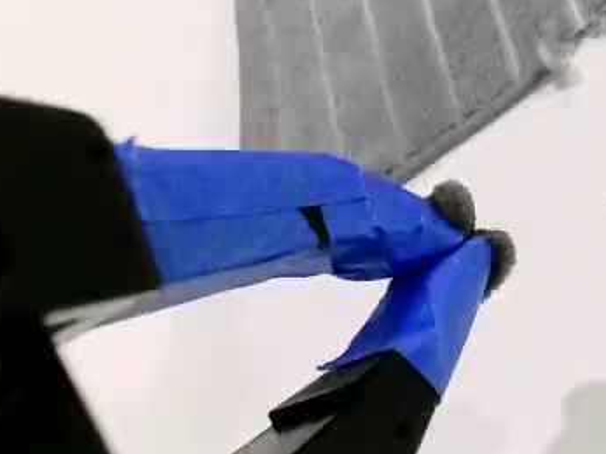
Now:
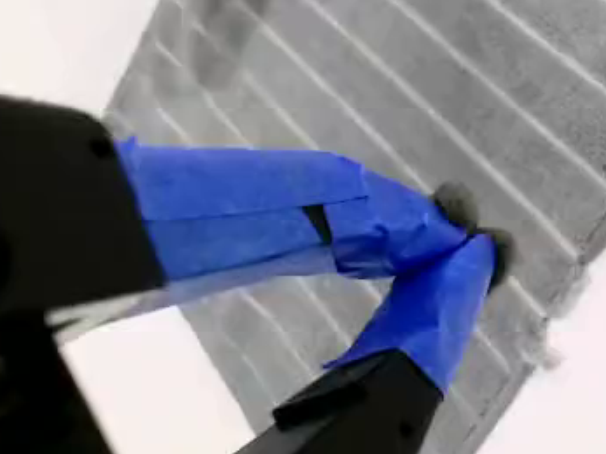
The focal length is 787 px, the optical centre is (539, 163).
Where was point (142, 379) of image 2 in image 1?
[153, 18]
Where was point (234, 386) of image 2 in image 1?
[234, 36]
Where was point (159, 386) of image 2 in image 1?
[166, 26]
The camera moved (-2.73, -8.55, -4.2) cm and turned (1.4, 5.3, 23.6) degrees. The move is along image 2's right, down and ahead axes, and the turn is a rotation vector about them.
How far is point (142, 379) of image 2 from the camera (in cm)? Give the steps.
Match in image 1: (153, 18)
Lens distortion: small
Without the rotation = (153, 18) rotated by (-1.4, -5.3, -23.6) degrees = (37, 220)
Disparity in y = 220 - 379 = -159 px
Pixels from centre = 220 - 163 = 57 px
Depth = (focal length × move down - pixels from centre × move ahead) / disparity = (787 × (-8.55) - 57 × (-4.2)) / (-159) = (-6728.85 - (-239.4)) / (-159) = -6489.45 / (-159) = 40.8 cm
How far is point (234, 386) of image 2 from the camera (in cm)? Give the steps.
Match in image 1: (234, 36)
Lens distortion: small
Without the rotation = (234, 36) rotated by (-1.4, -5.3, -23.6) degrees = (126, 203)
Disparity in y = 203 - 386 = -183 px
Pixels from centre = 203 - 163 = 40 px
Depth = (focal length × move down - pixels from centre × move ahead) / disparity = (787 × (-8.55) - 40 × (-4.2)) / (-183) = (-6728.85 - (-168)) / (-183) = -6560.85 / (-183) = 35.9 cm
